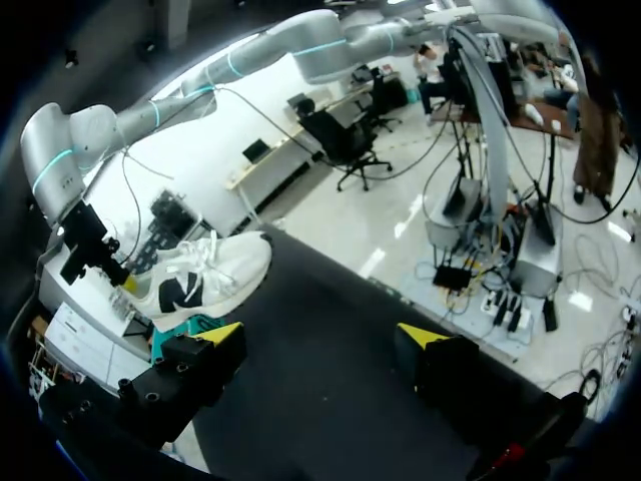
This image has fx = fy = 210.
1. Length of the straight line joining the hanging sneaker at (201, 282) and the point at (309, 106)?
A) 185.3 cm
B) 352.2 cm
A) 185.3 cm
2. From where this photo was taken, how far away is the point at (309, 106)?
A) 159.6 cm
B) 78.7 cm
A) 159.6 cm
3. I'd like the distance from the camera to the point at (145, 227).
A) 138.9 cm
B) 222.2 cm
B) 222.2 cm
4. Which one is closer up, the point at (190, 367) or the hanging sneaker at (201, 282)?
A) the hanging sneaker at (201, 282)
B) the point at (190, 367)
B) the point at (190, 367)
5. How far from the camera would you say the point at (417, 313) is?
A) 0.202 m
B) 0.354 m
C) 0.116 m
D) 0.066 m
B) 0.354 m
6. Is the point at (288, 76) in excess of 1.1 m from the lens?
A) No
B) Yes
B) Yes
